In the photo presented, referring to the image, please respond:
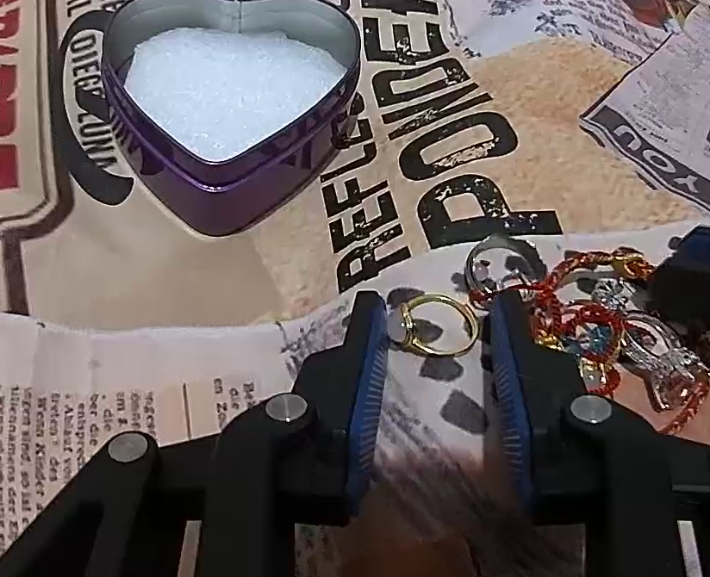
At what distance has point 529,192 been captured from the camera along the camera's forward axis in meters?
0.154

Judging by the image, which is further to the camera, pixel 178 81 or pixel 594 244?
pixel 178 81

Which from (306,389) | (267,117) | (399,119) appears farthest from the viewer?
(399,119)

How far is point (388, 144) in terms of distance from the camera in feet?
0.616

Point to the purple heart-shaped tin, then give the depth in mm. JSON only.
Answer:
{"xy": [233, 103], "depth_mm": 174}

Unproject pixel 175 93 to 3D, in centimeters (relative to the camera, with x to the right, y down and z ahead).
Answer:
(-6.6, -6.6, 17.3)

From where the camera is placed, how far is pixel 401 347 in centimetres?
12.4

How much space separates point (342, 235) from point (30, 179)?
0.113m

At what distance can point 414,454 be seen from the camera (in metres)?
0.108

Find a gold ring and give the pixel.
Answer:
[432, 323]

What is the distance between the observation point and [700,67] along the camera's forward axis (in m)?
0.272

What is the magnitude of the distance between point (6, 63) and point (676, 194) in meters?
0.283

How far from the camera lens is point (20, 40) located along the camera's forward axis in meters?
0.191

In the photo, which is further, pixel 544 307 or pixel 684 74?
pixel 684 74

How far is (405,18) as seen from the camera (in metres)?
0.237

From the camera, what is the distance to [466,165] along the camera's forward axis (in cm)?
16.1

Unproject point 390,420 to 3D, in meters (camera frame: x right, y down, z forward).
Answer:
(0.007, 0.029, 0.113)

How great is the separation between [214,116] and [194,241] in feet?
0.140

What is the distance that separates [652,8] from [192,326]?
0.364 meters
